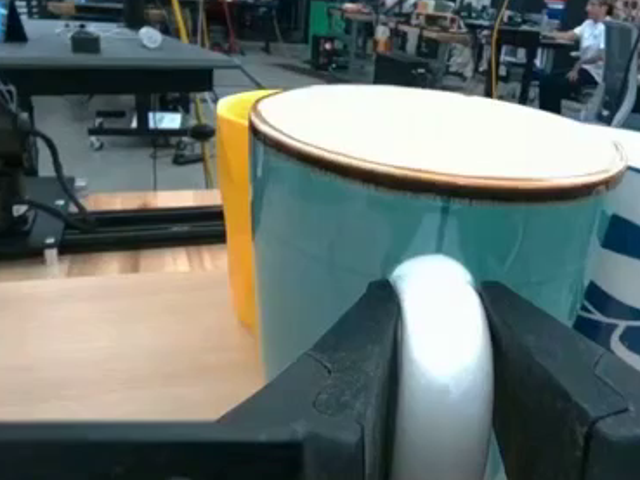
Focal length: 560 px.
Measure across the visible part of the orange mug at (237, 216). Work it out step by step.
Real size: about 9.8 cm
Opposite edges: (231, 303), (248, 92)
Size in the image = sqrt((248 - 231)^2 + (303 - 92)^2) = 212 px
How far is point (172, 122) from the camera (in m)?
3.52
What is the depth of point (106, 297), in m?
0.27
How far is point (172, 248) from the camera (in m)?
0.63
